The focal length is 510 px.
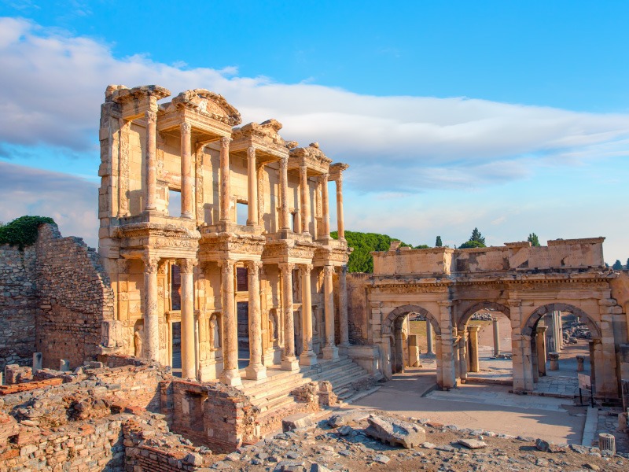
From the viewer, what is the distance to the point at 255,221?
2358 cm

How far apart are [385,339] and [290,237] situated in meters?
7.79

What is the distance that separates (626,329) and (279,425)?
1533cm

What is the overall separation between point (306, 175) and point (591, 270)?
14.7m

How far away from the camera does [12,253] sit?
20141 millimetres

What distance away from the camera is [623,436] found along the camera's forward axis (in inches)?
630

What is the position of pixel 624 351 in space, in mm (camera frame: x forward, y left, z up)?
(20812, -12660, -4701)

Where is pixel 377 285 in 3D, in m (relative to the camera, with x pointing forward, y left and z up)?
(27.17, -3.33, -2.62)

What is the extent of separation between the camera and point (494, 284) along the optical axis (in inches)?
999

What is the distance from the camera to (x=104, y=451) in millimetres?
11336

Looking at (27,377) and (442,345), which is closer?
(27,377)

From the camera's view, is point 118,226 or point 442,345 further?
point 442,345

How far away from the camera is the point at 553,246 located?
23.9 meters

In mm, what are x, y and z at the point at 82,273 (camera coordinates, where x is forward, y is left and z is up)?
(18469, 8387, -1353)

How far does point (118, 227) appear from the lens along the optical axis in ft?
60.9

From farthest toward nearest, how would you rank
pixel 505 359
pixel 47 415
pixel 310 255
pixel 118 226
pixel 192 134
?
pixel 505 359, pixel 310 255, pixel 192 134, pixel 118 226, pixel 47 415

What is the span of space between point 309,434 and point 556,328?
100ft

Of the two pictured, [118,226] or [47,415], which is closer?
[47,415]

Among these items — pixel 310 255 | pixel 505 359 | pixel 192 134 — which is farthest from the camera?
pixel 505 359

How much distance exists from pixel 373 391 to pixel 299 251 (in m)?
7.70

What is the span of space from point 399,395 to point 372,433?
1319 centimetres

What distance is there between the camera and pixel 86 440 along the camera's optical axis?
36.3 feet

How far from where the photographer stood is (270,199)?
2773 cm
